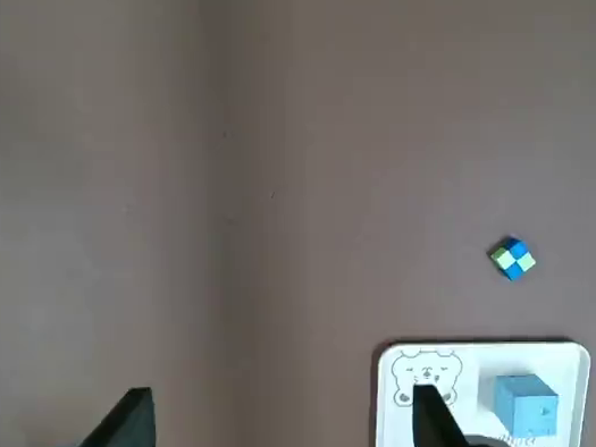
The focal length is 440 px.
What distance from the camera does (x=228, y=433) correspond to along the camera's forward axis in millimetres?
639

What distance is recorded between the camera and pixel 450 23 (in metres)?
0.559

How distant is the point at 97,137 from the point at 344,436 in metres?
0.543

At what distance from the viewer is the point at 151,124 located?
57.8 centimetres

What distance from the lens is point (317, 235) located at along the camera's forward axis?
1.962 feet

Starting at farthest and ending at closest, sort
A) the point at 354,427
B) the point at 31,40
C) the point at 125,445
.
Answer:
the point at 354,427
the point at 31,40
the point at 125,445

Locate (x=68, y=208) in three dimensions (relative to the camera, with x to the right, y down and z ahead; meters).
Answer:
(-0.305, -0.020, 0.593)

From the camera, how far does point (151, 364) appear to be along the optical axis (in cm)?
62.4

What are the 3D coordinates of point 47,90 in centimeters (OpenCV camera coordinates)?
(-32.0, -17.1, 57.2)

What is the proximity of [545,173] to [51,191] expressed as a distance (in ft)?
2.175

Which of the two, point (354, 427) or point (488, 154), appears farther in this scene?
point (354, 427)

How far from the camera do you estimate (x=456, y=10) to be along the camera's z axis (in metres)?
0.557

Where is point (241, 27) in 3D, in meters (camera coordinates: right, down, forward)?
(-0.071, -0.247, 0.561)

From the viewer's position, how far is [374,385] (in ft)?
2.063

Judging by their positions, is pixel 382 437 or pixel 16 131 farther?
pixel 382 437

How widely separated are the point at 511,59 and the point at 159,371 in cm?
64.0

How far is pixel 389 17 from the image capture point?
55.9 cm

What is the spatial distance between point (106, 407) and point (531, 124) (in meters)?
0.714

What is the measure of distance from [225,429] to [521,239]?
50.4 centimetres

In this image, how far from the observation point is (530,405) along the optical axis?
573 mm

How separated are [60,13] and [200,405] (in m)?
0.554

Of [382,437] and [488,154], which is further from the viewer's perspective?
[382,437]

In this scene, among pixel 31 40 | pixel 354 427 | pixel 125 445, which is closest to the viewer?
pixel 125 445
